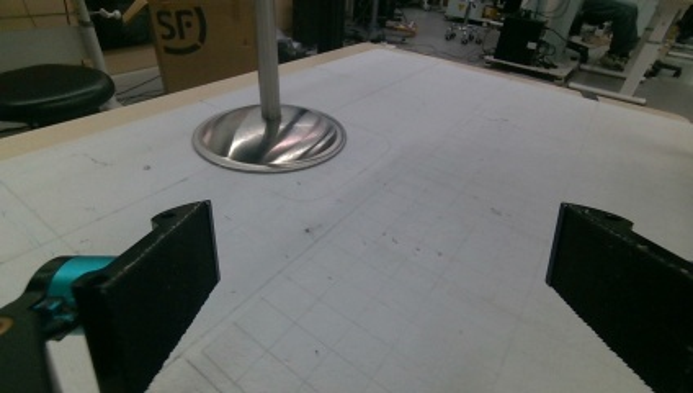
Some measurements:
please estimate depth for the spot at pixel (x=360, y=113)
Report lengths in cm. Just the number. -> 43.1
closest to cam between the spot at pixel (x=327, y=248) and the spot at pixel (x=494, y=212)? -> spot at pixel (x=327, y=248)
closer to camera: the spot at pixel (x=548, y=234) or the spot at pixel (x=443, y=74)? -> spot at pixel (x=548, y=234)
Find the depth of the spot at pixel (x=445, y=341). Report lengths in cm. Just the number. -> 17.9
What is the depth value of the spot at pixel (x=541, y=257), in cm? Just the number. -> 23.9
The spot at pixel (x=494, y=212) from the spot at pixel (x=548, y=234), distance, in cm? Just the number. -> 4.2
